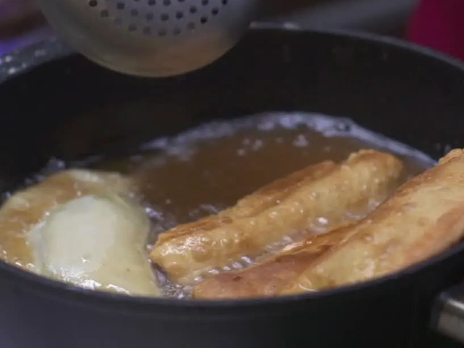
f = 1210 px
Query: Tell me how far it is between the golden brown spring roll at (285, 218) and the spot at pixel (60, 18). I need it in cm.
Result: around 12 cm
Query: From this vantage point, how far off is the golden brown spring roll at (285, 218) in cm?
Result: around 49 cm
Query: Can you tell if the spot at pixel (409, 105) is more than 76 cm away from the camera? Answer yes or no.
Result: no
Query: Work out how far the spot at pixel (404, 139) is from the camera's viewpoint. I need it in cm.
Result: around 56 cm
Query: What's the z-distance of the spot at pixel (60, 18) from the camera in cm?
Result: around 43 cm
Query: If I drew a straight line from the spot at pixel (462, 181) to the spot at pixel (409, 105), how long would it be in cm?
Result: around 12 cm
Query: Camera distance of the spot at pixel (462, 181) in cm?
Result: around 44 cm
